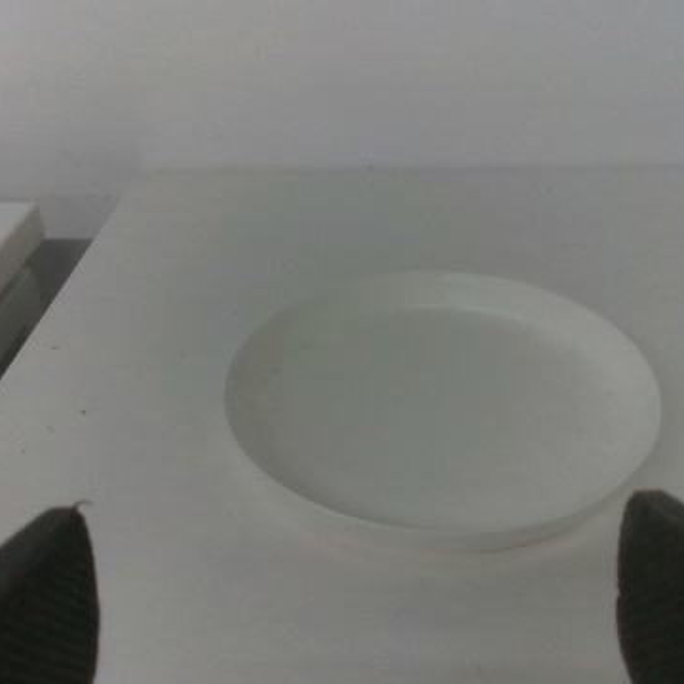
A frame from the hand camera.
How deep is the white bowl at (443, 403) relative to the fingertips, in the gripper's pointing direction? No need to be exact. About 25 cm, forward only.
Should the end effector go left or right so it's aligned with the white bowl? Right!
